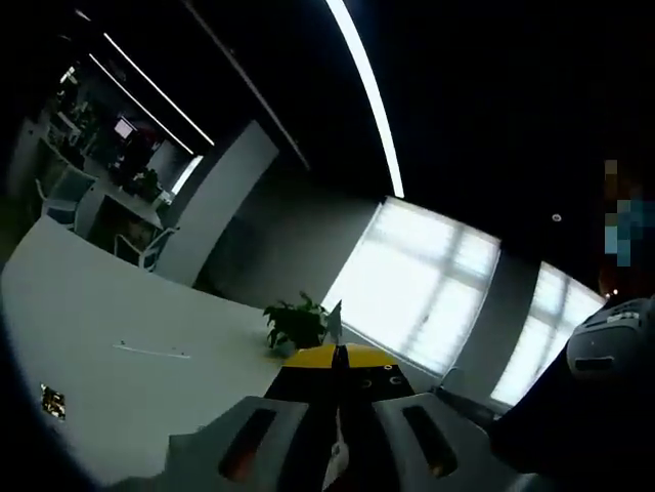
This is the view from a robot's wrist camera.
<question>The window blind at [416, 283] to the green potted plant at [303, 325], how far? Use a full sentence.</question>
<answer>distance from the window blind at [416, 283] to the green potted plant at [303, 325] is roughly 178.2 centimetres</answer>
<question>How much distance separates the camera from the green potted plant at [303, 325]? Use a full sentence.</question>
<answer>From where the picture was taken, the green potted plant at [303, 325] is about 103.5 centimetres away.</answer>
